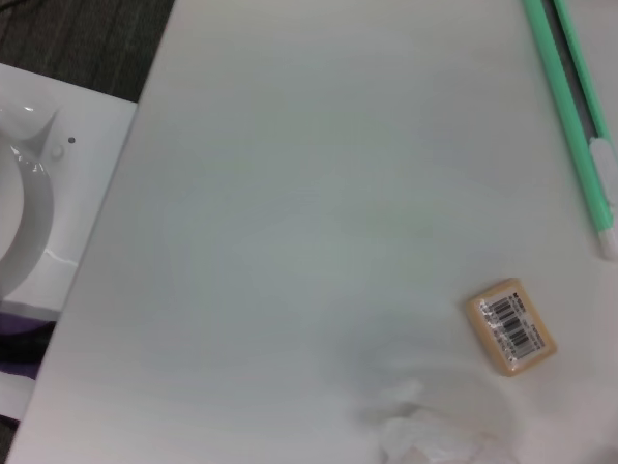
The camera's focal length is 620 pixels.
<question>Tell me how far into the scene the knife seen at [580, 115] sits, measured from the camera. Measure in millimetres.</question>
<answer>About 260 millimetres.</answer>
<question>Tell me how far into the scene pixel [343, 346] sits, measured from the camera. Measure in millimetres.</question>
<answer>About 245 millimetres.</answer>
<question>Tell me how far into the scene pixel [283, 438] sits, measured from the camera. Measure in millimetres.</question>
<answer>About 237 millimetres.</answer>
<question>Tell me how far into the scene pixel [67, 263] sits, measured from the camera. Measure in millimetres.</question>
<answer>About 746 millimetres.</answer>
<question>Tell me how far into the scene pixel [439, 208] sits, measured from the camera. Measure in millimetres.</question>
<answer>About 257 millimetres.</answer>
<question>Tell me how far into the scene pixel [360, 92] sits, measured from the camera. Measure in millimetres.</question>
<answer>About 264 millimetres.</answer>
